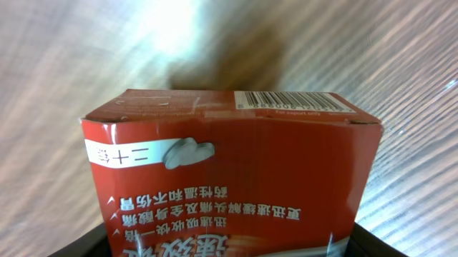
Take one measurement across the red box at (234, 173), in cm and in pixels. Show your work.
Real size ≈ 6.5 cm
Endpoints: (93, 173), (368, 173)
Size in pixels = 368 - 93 = 275 px
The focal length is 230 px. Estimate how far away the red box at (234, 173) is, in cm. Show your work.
Distance = focal length * real size / size in pixels = 230 * 6.5 / 275 = 5.4 cm
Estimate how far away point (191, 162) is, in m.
0.054
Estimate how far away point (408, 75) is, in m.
0.103
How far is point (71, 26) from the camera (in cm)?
9.7
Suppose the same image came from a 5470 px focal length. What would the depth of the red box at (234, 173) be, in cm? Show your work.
Distance = focal length * real size / size in pixels = 5470 * 6.5 / 275 = 129.3 cm
